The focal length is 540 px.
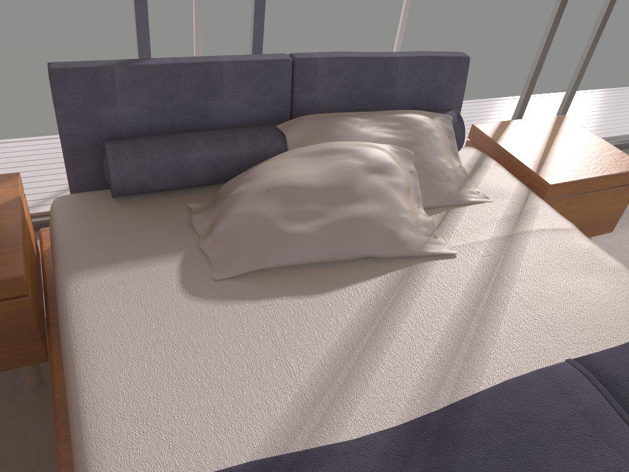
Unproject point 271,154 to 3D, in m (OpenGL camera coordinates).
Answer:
(-0.16, 0.30, -1.99)

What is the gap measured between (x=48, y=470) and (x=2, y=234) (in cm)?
74

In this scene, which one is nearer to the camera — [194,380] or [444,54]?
[194,380]

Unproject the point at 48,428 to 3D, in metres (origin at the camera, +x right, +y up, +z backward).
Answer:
(-0.88, -0.63, -1.80)

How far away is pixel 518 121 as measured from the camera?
2.80 meters

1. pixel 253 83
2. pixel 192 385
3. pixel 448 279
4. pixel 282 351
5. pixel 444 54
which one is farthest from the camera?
pixel 444 54

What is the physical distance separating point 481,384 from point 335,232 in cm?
62

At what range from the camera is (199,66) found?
1.91 metres

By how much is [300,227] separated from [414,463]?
76cm

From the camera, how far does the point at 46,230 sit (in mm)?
2096

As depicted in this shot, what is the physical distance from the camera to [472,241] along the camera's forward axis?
1.93m

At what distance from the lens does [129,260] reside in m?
1.64

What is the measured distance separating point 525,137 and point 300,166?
54.3 inches

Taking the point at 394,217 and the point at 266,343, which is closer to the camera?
the point at 266,343

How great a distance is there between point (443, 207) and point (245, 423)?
46.3 inches

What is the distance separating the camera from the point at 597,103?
4471 millimetres

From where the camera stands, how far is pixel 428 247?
1.84 metres

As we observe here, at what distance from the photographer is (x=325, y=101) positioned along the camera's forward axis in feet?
7.12

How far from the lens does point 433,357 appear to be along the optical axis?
149 cm

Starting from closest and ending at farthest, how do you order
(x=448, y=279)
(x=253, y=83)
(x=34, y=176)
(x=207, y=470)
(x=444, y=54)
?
(x=207, y=470), (x=448, y=279), (x=253, y=83), (x=444, y=54), (x=34, y=176)

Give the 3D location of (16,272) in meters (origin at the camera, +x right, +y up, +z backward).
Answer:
(-0.85, -0.10, -1.55)

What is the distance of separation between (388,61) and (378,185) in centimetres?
66

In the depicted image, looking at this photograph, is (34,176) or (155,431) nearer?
(155,431)
